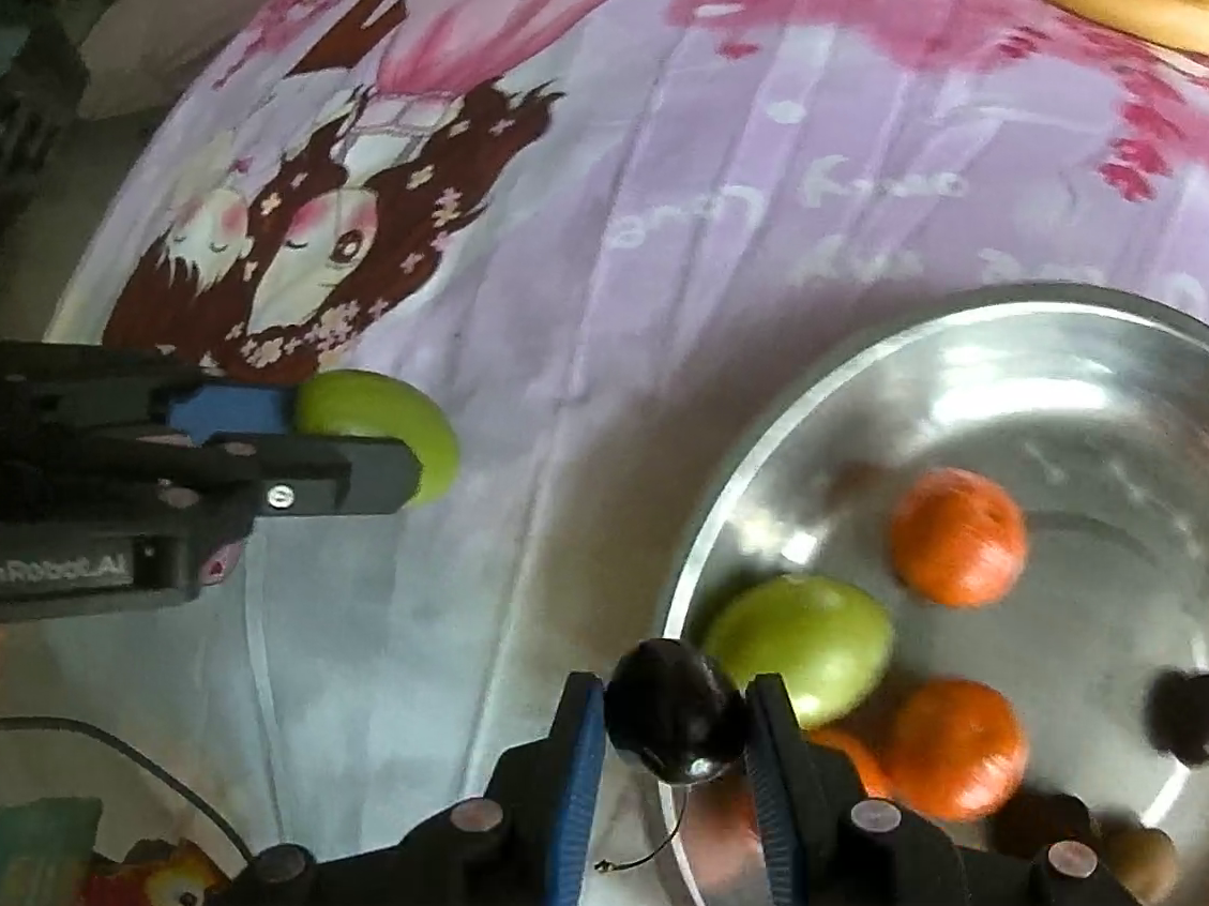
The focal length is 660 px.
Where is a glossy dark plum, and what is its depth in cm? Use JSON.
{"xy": [677, 711], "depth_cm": 10.6}
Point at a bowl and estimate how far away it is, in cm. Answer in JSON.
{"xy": [1190, 363], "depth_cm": 14.3}
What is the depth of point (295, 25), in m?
0.34
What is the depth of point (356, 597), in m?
0.23
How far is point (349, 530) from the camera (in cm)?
23.4
